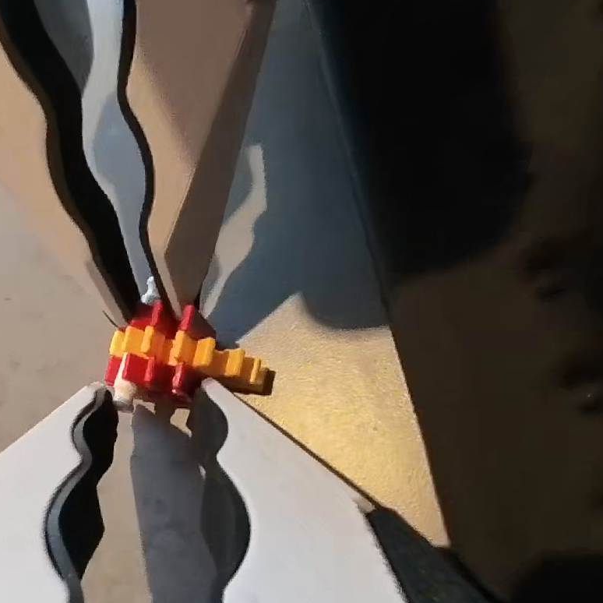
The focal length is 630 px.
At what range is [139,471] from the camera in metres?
0.15

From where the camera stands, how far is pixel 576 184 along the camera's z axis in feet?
0.44

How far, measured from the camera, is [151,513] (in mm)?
148

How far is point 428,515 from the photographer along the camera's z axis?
0.14 m

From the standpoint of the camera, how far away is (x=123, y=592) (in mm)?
142

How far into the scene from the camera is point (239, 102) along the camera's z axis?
4.67 inches

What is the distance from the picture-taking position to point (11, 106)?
0.11 m
